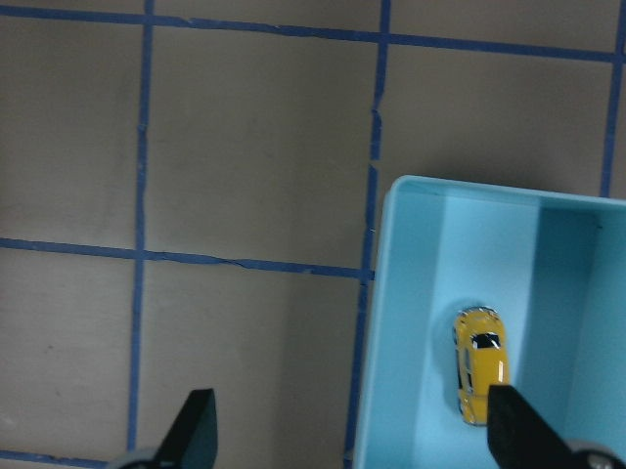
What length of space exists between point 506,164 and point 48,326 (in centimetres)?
51.4

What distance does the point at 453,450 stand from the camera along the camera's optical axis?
49.1 centimetres

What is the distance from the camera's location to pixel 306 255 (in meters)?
0.477

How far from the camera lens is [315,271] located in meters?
0.478

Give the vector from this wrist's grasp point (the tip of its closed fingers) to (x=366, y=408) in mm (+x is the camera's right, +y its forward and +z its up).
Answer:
(36, 262, -104)

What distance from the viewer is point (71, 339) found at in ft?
1.616

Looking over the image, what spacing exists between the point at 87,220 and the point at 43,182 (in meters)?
0.060

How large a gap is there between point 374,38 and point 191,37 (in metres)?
0.184

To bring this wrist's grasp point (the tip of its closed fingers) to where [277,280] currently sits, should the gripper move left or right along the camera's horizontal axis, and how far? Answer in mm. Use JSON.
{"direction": "left", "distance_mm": 52}

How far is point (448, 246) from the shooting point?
0.470 metres

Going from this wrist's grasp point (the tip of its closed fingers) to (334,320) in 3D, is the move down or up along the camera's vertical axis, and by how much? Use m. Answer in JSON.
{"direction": "down", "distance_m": 0.034}

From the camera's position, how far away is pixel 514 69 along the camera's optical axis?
1.490 ft

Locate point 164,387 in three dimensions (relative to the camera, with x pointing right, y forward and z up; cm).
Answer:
(-16.4, 49.6, -16.7)

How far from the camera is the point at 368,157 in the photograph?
0.465 metres

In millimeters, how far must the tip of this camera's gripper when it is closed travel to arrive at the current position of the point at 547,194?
305

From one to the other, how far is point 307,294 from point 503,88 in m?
0.289

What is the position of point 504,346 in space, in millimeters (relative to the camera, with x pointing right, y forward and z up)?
(185, 445, -110)

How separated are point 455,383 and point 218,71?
0.407 meters

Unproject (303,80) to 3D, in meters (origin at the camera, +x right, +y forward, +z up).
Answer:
(-0.011, 0.459, 0.156)

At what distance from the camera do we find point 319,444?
497 mm

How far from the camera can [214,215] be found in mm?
475

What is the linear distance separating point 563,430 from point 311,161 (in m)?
0.397
